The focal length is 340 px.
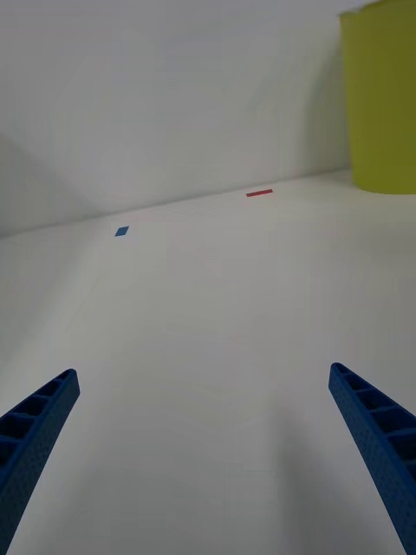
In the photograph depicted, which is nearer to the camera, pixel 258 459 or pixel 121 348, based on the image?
pixel 258 459

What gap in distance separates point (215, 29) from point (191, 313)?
1.418 ft

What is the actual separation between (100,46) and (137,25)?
0.06 metres

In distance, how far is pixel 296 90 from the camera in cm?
54.3

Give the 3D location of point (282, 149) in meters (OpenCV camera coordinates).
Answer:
(0.131, -0.226, 0.592)

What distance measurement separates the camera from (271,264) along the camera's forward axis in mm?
382

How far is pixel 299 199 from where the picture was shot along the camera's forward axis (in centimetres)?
53.2

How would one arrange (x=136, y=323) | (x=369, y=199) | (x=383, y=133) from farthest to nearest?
(x=369, y=199)
(x=383, y=133)
(x=136, y=323)

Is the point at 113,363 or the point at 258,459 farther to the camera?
the point at 113,363

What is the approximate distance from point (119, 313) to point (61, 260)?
0.21 m

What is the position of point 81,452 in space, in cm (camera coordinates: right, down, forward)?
(-8.3, 11.5, 22.4)

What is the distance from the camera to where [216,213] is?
0.55 m

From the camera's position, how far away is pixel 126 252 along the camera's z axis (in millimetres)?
488

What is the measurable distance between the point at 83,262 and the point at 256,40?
41.8 cm

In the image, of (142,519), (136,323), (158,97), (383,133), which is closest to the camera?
(142,519)

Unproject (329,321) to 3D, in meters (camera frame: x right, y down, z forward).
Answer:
(0.103, 0.035, 0.285)

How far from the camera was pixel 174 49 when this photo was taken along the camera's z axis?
1.663 feet

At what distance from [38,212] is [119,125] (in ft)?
0.76

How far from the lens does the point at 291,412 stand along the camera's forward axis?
22.0 centimetres

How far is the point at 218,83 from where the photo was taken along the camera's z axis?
0.53 metres

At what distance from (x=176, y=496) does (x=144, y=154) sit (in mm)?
533

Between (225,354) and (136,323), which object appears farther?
(136,323)

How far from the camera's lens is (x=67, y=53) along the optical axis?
1.665 ft
